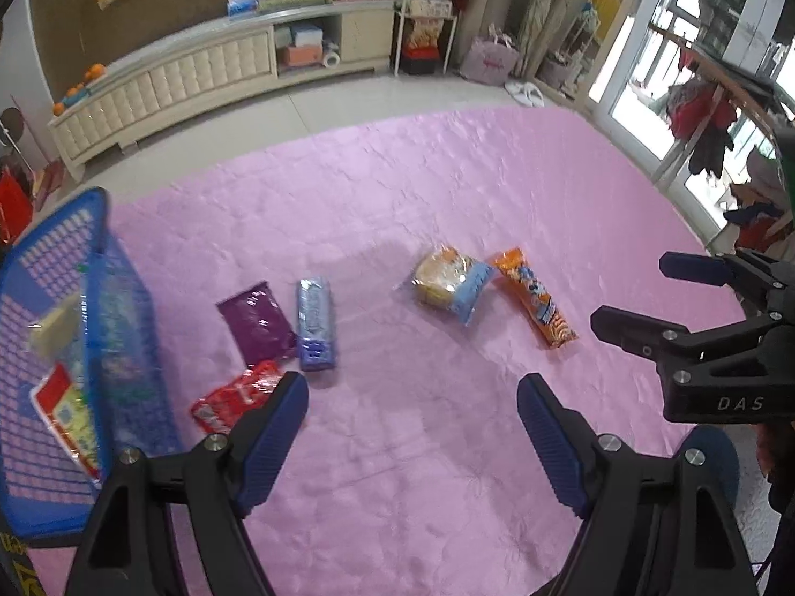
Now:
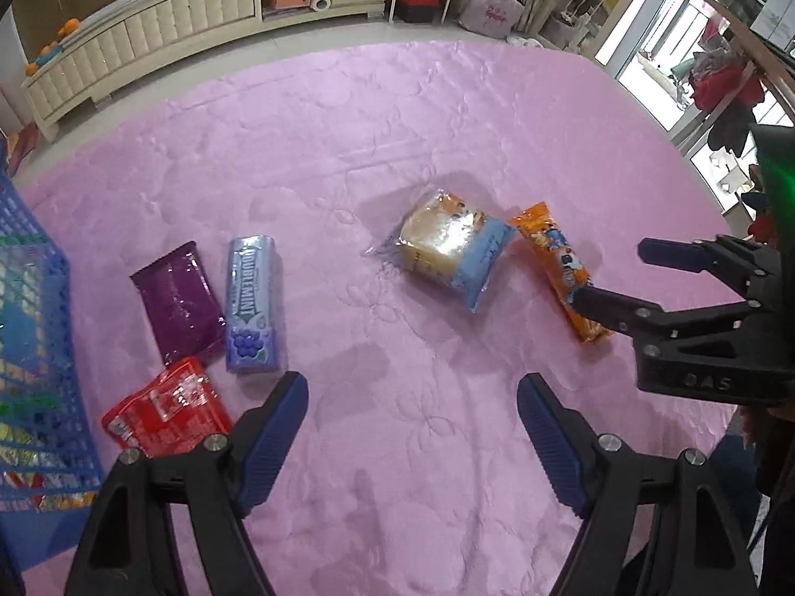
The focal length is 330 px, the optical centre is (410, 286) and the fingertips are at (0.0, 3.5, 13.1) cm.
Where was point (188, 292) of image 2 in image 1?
[265, 316]
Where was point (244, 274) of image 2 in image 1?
[310, 304]
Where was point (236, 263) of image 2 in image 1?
[303, 296]
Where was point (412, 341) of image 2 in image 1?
[424, 348]
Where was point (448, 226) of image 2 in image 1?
[447, 269]
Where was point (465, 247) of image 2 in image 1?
[458, 283]
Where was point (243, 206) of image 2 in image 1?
[301, 257]
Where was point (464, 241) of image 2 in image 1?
[458, 279]
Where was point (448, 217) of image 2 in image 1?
[447, 263]
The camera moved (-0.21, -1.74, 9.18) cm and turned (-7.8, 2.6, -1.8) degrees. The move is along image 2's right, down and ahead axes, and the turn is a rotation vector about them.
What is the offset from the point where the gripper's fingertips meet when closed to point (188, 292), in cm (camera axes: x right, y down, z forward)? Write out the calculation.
In image 1: (265, 316)
Lens distortion: too large to triangulate
Depth ≈ 16.8 cm
Right of the camera ≈ -13.6 cm
Down from the camera ≈ 0.4 cm
From the fingertips = (right, down, depth) - fingertips = (-13.6, 0.4, 16.8) - (0.0, 3.5, 13.1) = (-13.6, -3.1, 3.7) cm
Between the fingers? no
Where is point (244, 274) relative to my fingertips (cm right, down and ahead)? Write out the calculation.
In image 1: (310, 304)
Lens distortion: too large to triangulate
Depth ≈ 16.7 cm
Right of the camera ≈ -9.3 cm
Down from the camera ≈ -0.6 cm
From the fingertips = (right, down, depth) - fingertips = (-9.3, -0.6, 16.7) - (0.0, 3.5, 13.1) = (-9.3, -4.1, 3.6) cm
Between the fingers? no
